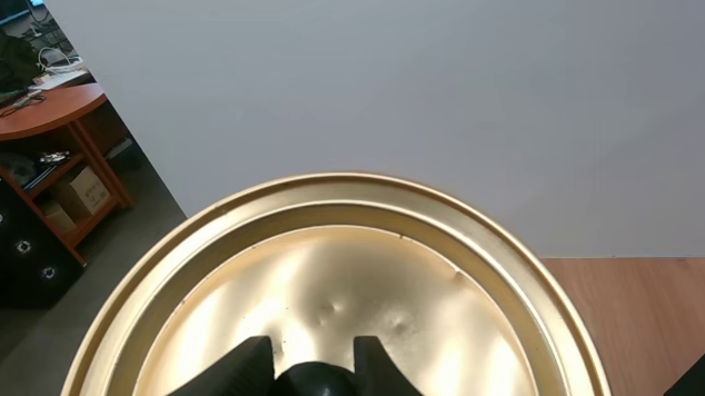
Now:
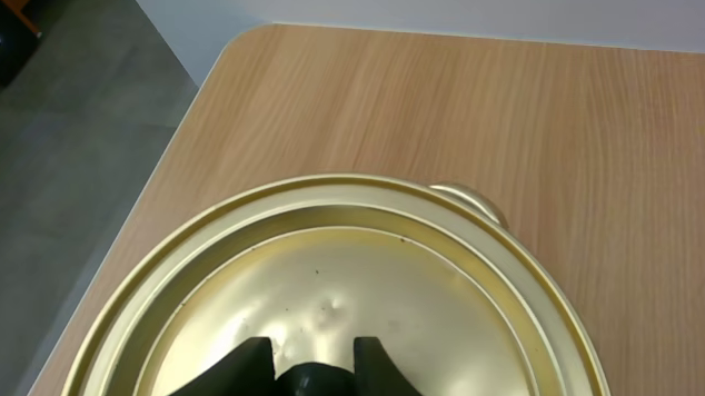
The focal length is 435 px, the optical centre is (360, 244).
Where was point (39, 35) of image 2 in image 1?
[85, 265]
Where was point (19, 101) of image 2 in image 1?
[59, 321]
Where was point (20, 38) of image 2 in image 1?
[69, 269]
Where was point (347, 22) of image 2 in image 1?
hidden
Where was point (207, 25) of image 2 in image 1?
hidden
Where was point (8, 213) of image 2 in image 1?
out of view
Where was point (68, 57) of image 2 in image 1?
[105, 280]
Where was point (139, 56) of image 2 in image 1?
hidden
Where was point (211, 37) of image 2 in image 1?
hidden
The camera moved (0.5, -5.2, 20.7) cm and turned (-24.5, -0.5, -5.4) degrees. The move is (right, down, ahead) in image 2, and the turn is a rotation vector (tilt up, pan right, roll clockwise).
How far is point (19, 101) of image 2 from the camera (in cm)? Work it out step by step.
Same point in image 1: (59, 321)
Lens distortion: small
With the camera's turn undone = (59, 321) rotated by (24.5, 0.5, 5.4) degrees = (58, 102)
Shift in x = 58 - 19 = 39 px
Pixels from centre = 58 - 360 = -302 px
Depth = (focal length * move right - pixels from centre * move ahead) / shift = (435 * 0.5 - (-302) * 20.7) / 39 = (217.5 - (-6251.4)) / 39 = 6468.9 / 39 = 165.9 cm
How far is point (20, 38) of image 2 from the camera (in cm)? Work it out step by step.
Same point in image 1: (69, 269)
Lens distortion: small
With the camera's turn undone = (69, 269) rotated by (24.5, 0.5, 5.4) degrees = (58, 45)
Shift in x = 58 - 20 = 38 px
Pixels from centre = 58 - 360 = -302 px
Depth = (focal length * move right - pixels from centre * move ahead) / shift = (435 * 0.5 - (-302) * 20.7) / 38 = (217.5 - (-6251.4)) / 38 = 6468.9 / 38 = 170.2 cm
